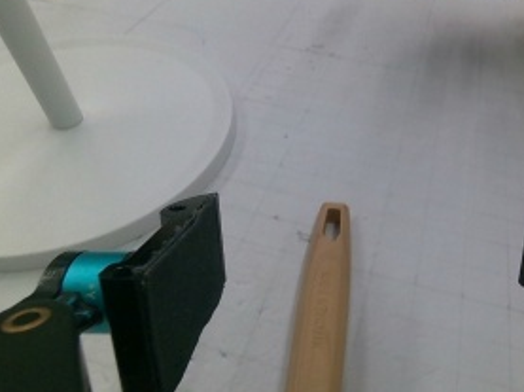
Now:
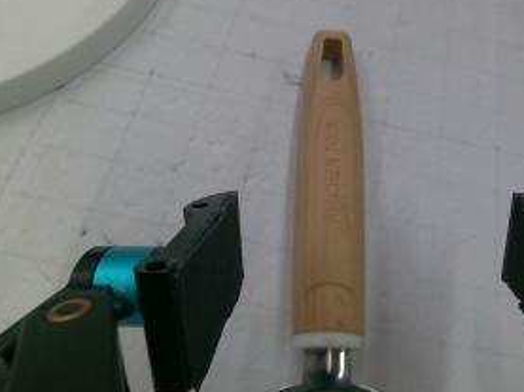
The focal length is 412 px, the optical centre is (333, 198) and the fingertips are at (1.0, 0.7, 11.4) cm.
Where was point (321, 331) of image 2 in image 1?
out of view
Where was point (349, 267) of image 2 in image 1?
[326, 385]
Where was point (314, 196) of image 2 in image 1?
[307, 327]
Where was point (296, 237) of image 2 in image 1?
[291, 359]
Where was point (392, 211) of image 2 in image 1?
[371, 343]
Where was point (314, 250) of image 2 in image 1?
[302, 370]
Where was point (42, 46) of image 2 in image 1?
[133, 210]
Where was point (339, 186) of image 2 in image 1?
[325, 321]
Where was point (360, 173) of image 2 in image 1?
[343, 311]
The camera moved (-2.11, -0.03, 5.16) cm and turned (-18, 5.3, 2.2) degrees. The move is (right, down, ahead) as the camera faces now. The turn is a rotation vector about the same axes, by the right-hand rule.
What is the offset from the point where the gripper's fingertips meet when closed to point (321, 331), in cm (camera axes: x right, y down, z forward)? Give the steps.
Match in image 1: out of view, so can't triangulate
Depth ≈ 11.4 cm
Right of the camera = (x − centre x) × depth ÷ focal length = (321 − 333) × 11.4 ÷ 412 = -0.3 cm
Down from the camera = (y − centre y) × depth ÷ focal length = (331 − 198) × 11.4 ÷ 412 = 3.7 cm
From the fingertips = (right, down, depth) − fingertips = (-0.3, 3.7, 11.4) − (1.0, 0.7, 11.4) = (-1.3, 3.0, 0.0) cm
Between the fingers? no
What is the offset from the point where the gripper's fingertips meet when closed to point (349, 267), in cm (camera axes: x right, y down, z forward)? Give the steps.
Match in image 1: (326, 385)
Lens distortion: small
With the camera's turn undone = (326, 385) rotated by (18, -5.3, -2.2) degrees = (294, 246)
Disparity in x = 294 − 349 = -55 px
Pixels from centre = 294 − 333 = -39 px
Depth = (focal length × move right − pixels from centre × move ahead) ÷ disparity = (412 × (-2.11) − (-39) × 5.16) ÷ (-55) = (-869.32 − (-201.24)) ÷ (-55) = -668.08 ÷ (-55) = 12.1 cm
Right of the camera = (x − centre x) × depth ÷ focal length = (349 − 333) × 12.1 ÷ 412 = 0.5 cm
Down from the camera = (y − centre y) × depth ÷ focal length = (267 − 198) × 12.1 ÷ 412 = 2.0 cm
From the fingertips = (right, down, depth) − fingertips = (0.5, 2.0, 12.1) − (1.0, 0.7, 11.4) = (-0.5, 1.3, 0.7) cm
Between the fingers? maybe
